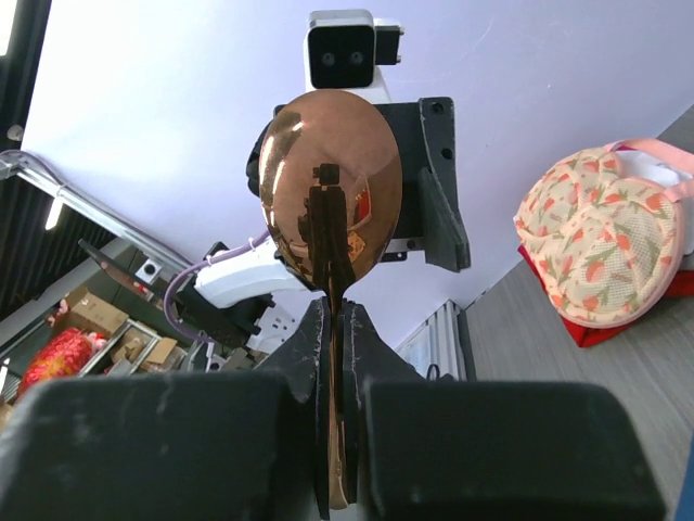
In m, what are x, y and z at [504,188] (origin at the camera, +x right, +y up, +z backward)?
(0.285, 0.131, -0.774)

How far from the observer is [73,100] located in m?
0.791

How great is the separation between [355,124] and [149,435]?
0.359 feet

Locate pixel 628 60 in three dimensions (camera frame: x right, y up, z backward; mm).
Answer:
(429, 306, -644)

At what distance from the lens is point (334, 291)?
129 millimetres

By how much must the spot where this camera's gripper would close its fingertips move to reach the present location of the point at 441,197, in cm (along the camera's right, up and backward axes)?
(5.1, 5.0, -6.9)

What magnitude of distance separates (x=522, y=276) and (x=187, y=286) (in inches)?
21.36

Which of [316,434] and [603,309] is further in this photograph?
[603,309]

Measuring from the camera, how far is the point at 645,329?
1.523ft

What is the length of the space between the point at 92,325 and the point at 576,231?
428.7 cm

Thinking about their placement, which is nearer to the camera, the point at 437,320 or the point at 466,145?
the point at 466,145

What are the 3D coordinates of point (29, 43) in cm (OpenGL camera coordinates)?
(-192.5, 130.3, -254.1)

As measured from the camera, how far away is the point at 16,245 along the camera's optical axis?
337.7 centimetres

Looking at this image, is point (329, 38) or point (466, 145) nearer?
point (329, 38)

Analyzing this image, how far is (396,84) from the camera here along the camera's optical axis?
2.334ft

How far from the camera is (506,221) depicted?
31.75 inches

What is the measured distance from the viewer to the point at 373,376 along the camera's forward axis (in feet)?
0.268

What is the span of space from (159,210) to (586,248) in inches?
31.27

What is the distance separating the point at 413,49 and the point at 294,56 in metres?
0.196

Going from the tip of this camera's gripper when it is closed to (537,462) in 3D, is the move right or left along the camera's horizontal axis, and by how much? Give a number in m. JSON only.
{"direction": "right", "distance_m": 0.016}

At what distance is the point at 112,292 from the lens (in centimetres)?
412.4

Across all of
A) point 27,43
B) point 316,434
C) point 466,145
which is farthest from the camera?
point 27,43

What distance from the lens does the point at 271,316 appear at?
0.614m

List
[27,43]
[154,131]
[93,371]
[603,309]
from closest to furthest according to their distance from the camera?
[603,309]
[154,131]
[27,43]
[93,371]

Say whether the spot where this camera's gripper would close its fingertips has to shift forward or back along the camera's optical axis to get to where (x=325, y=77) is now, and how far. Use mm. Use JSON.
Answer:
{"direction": "forward", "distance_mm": 129}

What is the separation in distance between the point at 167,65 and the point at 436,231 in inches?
27.78

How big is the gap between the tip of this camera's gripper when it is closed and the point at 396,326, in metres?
0.849
